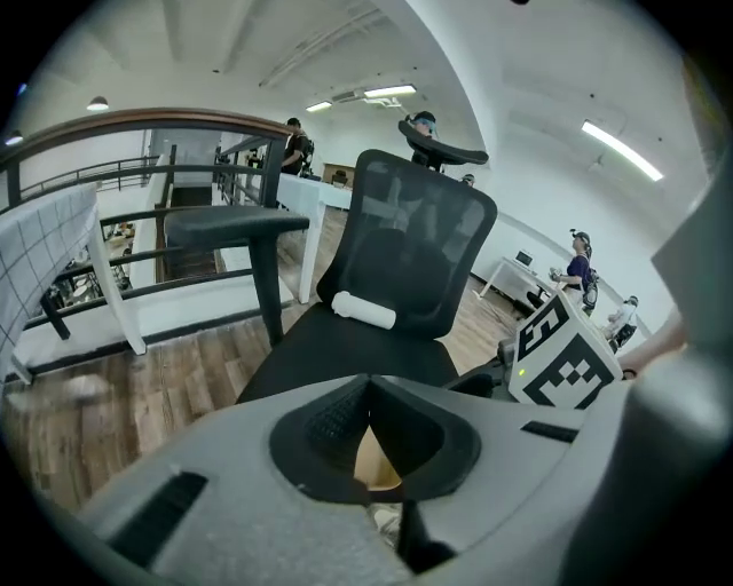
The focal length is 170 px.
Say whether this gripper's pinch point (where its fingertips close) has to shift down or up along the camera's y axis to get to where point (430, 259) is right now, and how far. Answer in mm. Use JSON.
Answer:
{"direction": "up", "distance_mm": 154}

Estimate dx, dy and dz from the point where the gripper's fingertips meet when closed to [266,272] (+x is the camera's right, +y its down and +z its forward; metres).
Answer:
(-0.180, -0.082, 0.166)

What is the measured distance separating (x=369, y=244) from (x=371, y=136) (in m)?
4.75

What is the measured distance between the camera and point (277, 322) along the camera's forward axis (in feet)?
1.23

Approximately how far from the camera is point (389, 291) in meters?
0.57

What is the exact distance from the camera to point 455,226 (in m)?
0.53

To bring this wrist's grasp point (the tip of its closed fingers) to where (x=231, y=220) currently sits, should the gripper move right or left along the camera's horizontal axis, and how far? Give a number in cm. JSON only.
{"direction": "left", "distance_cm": 14.9}

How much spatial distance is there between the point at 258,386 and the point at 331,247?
82.33 inches

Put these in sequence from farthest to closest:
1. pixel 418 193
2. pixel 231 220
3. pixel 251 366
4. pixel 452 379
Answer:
pixel 251 366
pixel 418 193
pixel 452 379
pixel 231 220

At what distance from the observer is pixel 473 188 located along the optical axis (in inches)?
20.37

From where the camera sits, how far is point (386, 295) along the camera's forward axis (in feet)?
1.88

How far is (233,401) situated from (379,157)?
3.565ft

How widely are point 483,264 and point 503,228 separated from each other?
2.652ft

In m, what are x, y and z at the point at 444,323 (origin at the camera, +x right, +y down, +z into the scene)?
(0.292, 0.124, 0.591)

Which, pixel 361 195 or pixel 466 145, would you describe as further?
pixel 466 145

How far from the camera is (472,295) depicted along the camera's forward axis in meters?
2.38

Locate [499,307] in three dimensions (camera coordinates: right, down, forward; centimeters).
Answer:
(221.7, 29.5, 240.5)

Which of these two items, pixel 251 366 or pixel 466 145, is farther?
pixel 466 145

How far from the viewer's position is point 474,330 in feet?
5.32

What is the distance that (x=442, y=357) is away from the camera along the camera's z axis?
518 millimetres

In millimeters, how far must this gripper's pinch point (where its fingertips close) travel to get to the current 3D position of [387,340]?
430

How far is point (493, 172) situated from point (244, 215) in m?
3.83

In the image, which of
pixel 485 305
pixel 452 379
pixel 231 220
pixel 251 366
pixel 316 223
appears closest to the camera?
pixel 231 220

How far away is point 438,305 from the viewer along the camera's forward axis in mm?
578

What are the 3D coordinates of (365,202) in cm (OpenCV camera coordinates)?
(0.3, -28.4, 52.2)

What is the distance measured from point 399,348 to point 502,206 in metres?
3.50
